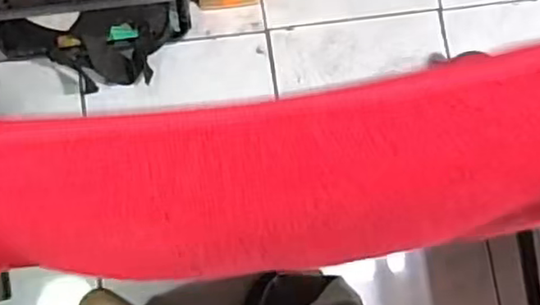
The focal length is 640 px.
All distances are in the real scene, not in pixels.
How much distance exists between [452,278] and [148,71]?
0.770 m

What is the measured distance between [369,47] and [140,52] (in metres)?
0.487

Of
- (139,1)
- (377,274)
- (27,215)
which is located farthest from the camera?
(377,274)

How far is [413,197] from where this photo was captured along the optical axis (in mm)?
297

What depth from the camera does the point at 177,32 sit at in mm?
1224

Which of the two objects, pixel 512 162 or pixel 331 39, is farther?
pixel 331 39

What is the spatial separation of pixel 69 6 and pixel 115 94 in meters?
0.278

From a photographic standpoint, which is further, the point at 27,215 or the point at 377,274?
the point at 377,274

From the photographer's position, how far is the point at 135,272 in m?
0.315

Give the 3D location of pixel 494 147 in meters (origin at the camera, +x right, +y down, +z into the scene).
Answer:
(0.098, -0.002, 0.282)

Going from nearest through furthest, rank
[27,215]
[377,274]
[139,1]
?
[27,215] < [139,1] < [377,274]

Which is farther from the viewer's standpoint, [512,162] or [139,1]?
[139,1]

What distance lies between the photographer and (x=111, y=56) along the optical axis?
47.56 inches

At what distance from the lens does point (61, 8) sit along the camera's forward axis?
1.028 m

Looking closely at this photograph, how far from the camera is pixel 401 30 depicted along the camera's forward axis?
1.365 metres

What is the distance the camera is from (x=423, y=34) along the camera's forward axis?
1370 millimetres

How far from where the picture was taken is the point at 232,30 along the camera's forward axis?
1332mm

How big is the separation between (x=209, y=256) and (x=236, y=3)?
107.8cm

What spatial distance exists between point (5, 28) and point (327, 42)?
0.647 metres

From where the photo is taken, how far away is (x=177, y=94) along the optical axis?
1292 millimetres

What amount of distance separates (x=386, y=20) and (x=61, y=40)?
672 mm

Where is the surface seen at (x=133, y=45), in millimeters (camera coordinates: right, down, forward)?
(-264, -206, 1211)

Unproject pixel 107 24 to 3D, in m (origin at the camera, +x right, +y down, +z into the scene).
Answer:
(-0.311, -0.245, 1.194)
